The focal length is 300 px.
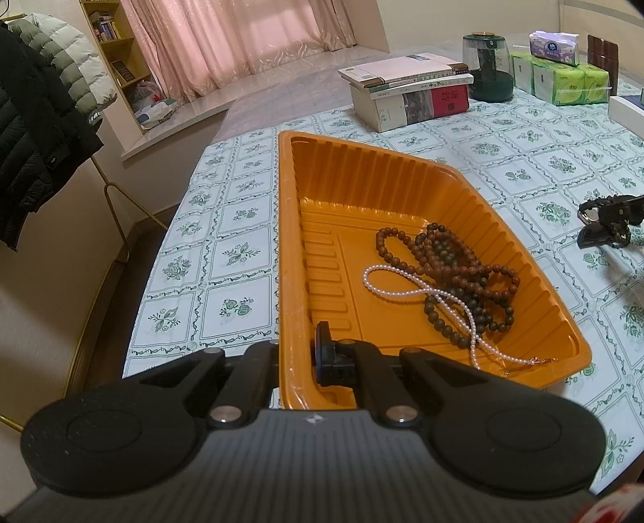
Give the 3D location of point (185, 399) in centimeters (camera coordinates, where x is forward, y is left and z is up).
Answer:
(6.0, 3.0, -3.4)

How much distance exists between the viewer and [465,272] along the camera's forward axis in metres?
0.22

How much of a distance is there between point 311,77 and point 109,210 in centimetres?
116.0

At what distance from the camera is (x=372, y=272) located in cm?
23.7

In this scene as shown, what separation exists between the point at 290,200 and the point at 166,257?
304 mm

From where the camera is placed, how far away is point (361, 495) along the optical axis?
0.121 ft

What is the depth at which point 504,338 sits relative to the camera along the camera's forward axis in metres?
0.19

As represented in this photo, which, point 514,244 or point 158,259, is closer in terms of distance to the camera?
point 514,244

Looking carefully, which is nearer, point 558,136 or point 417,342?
point 417,342

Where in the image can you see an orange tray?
(402, 169)

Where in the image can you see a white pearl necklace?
[406,289]

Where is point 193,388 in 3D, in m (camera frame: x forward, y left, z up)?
(0.066, 0.030, -0.034)

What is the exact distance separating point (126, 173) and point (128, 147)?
14.7 cm

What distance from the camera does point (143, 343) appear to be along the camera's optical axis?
29.7cm

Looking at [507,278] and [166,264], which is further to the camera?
[166,264]

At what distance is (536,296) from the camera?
17.7 cm

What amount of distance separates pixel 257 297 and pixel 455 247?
20.6 cm

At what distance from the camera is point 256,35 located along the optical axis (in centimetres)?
156.1

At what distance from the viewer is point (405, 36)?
41.83 inches
